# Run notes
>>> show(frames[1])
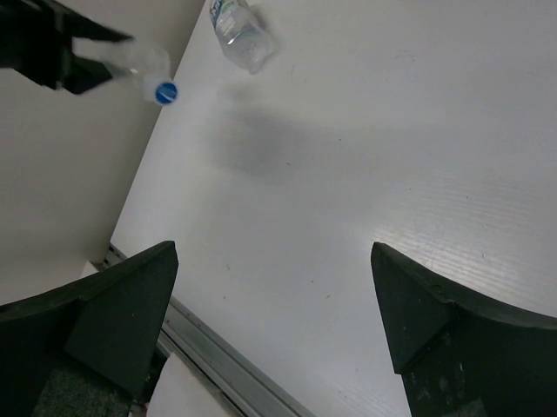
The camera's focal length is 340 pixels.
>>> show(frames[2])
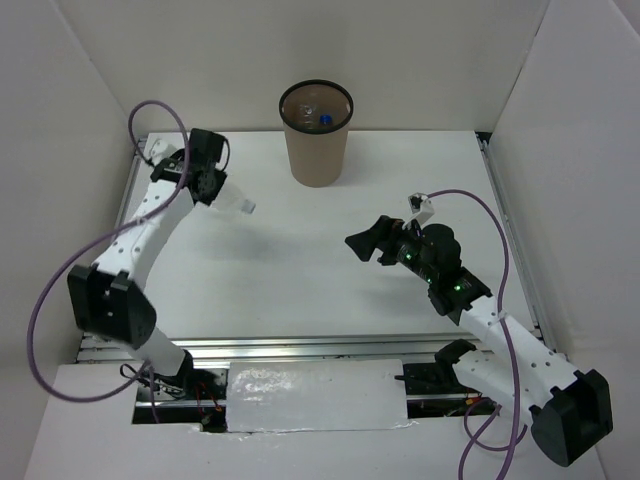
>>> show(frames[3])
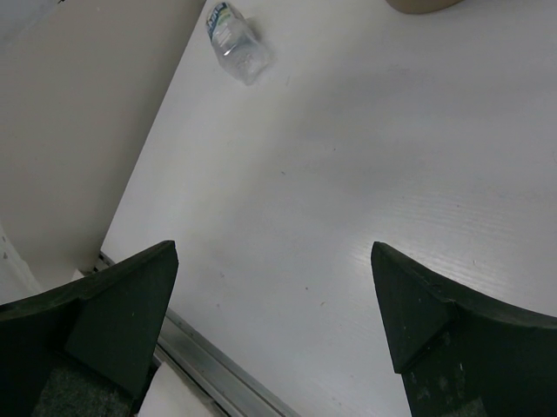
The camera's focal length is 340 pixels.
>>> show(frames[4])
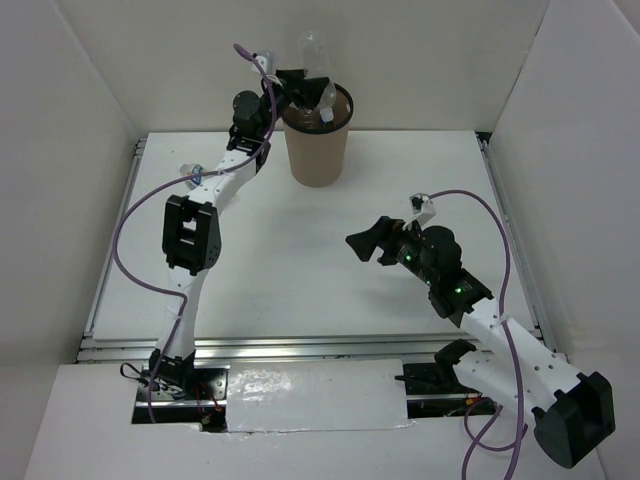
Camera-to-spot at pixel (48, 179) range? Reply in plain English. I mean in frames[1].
665 mm, roughly.
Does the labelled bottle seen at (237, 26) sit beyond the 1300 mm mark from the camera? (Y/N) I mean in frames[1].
N
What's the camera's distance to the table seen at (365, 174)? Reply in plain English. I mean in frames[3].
372 mm.
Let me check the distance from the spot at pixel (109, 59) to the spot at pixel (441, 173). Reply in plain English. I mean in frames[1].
I get 371 mm.
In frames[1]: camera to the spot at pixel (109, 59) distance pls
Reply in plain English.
376 mm or so.
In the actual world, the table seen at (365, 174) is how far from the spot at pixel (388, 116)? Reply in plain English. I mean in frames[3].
I get 70 mm.
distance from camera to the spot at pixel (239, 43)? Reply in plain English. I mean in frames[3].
Depth: 550 mm.
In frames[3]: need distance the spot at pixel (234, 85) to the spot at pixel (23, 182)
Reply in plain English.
Around 443 mm, point to point.
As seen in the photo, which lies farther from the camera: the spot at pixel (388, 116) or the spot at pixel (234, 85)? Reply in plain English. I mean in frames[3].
the spot at pixel (234, 85)
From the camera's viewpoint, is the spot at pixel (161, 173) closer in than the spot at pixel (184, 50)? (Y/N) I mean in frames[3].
Y
